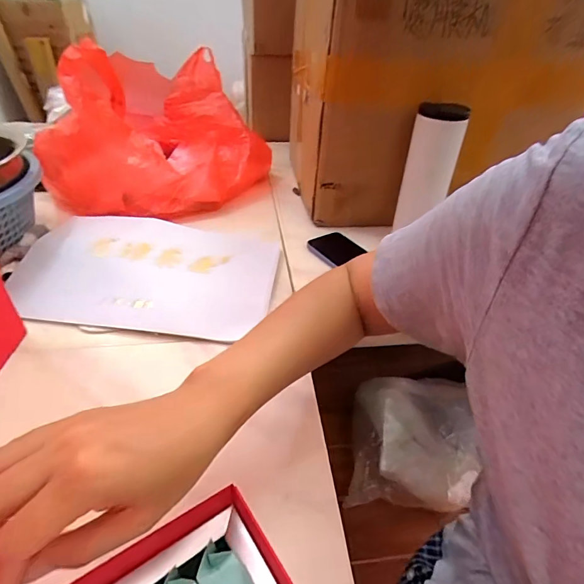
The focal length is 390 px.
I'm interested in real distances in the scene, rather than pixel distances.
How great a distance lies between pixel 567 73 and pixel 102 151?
727 millimetres

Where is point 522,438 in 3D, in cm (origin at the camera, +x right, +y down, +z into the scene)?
(12.8, 8.1, 21.6)

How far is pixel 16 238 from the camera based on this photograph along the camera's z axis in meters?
0.56

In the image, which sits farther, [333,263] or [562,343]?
[333,263]

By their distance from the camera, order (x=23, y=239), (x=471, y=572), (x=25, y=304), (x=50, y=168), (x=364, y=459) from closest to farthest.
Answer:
(x=471, y=572)
(x=25, y=304)
(x=23, y=239)
(x=50, y=168)
(x=364, y=459)

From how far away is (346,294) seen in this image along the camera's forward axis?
34.8 cm

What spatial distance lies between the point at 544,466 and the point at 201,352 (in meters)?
0.35

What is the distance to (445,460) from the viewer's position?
1.01 meters

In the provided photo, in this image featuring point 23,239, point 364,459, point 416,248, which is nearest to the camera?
point 416,248

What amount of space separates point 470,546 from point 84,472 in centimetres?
37.8

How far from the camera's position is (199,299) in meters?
0.52

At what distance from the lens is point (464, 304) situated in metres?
0.25

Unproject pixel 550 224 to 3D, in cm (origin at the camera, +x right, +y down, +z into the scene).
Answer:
(12.5, -3.3, 18.9)

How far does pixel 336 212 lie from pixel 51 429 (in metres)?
0.57

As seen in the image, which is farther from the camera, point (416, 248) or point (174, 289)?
point (174, 289)

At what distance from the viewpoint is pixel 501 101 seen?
588 mm

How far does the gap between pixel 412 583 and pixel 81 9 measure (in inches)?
112.60

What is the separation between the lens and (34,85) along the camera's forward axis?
2146 millimetres

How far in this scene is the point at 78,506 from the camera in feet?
0.59

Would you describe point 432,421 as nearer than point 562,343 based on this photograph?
No

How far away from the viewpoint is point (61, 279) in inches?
20.60

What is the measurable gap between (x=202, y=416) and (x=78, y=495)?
0.07 metres

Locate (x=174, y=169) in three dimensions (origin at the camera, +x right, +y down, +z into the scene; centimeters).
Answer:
(-21.5, -22.3, 71.0)
